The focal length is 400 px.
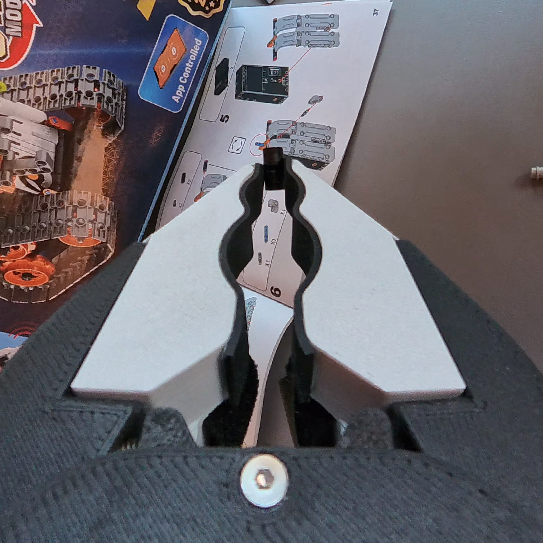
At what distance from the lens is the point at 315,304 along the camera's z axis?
8.2 centimetres

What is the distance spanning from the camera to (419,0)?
194 mm

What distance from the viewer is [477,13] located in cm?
17.9

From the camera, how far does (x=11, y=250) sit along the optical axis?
0.235 m

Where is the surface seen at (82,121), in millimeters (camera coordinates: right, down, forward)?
(-108, -89, 220)

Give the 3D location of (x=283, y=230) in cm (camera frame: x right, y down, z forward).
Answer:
(0.7, -2.6, 22.8)

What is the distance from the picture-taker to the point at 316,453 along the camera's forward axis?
2.30 inches

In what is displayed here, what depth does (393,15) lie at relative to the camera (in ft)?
0.660

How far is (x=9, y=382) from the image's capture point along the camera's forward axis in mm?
71

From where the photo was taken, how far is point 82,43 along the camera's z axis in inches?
8.08

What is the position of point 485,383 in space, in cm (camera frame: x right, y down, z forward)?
(3.5, 1.7, 6.9)

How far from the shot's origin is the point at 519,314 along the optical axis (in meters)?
0.174
